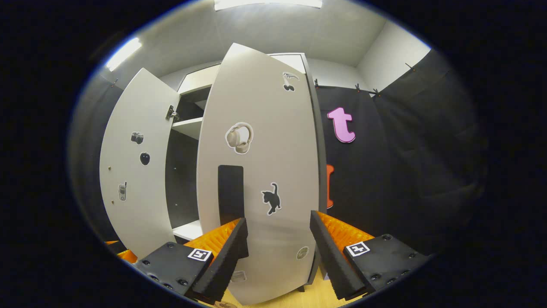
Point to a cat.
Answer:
[271,198]

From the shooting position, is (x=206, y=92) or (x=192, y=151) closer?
(x=206, y=92)

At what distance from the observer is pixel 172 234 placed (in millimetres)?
345

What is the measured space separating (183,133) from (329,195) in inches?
34.08

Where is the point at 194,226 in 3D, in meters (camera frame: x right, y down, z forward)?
(-0.351, 0.359, 0.458)

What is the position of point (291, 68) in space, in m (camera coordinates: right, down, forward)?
(0.054, -0.286, 0.333)

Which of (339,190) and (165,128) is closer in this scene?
(165,128)

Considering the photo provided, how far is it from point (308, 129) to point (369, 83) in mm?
1978

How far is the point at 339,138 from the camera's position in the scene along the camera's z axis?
83.2 centimetres

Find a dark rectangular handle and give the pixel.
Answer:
(230, 193)

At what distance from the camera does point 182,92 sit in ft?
1.390

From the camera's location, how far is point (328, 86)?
3.121 feet

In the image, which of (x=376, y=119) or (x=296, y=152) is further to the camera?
(x=376, y=119)

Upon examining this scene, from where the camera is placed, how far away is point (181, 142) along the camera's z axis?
1.595ft

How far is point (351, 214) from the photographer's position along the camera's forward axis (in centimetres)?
71.6

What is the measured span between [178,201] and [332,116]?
41.32 inches

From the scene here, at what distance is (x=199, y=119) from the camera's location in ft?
1.320

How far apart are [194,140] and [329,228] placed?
0.653m

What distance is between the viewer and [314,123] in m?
0.335
